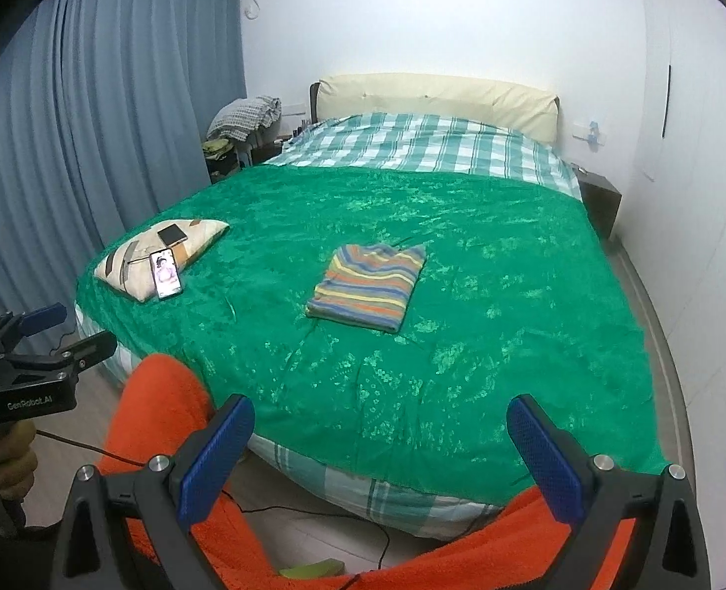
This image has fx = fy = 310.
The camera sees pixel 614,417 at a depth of 0.343 m.
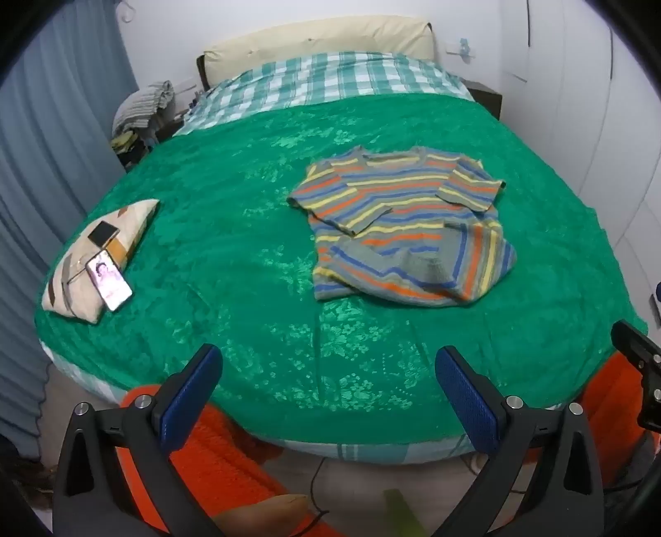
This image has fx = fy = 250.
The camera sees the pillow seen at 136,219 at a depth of 0.512 m.
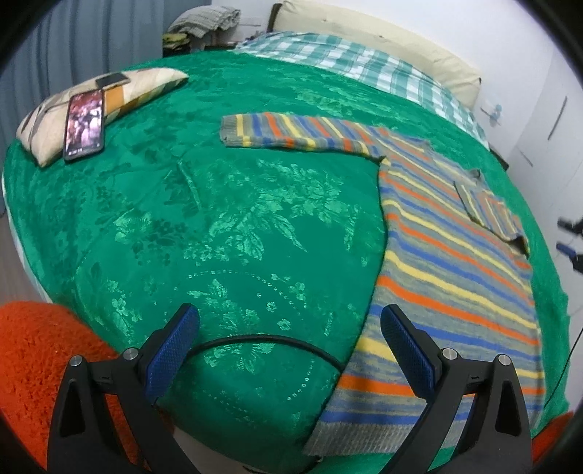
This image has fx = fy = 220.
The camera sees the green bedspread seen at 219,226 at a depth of 0.177 m.
